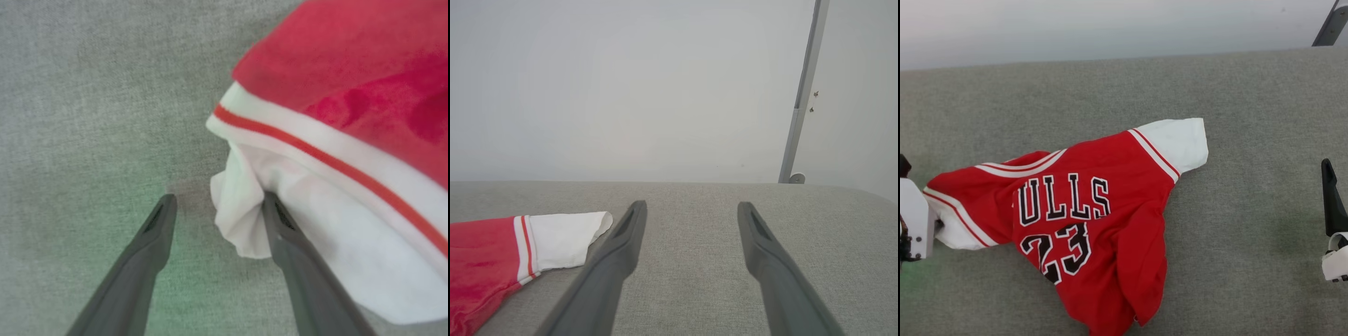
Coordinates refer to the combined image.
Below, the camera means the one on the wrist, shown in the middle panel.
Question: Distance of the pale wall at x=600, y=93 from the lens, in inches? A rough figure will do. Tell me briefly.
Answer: The camera is separated from the pale wall at x=600, y=93 by 20 inches.

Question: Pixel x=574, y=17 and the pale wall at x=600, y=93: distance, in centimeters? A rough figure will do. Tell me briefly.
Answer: distance from pixel x=574, y=17 to the pale wall at x=600, y=93 is roughly 15 centimeters

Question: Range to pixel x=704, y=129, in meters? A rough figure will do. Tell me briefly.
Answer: From where the picture was taken, pixel x=704, y=129 is about 0.54 meters away.

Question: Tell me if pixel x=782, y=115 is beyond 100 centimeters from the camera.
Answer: no

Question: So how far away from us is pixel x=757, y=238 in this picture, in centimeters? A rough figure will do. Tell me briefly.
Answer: Pixel x=757, y=238 sits 8 centimeters from the camera.

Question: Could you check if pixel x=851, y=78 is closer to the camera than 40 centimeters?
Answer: no

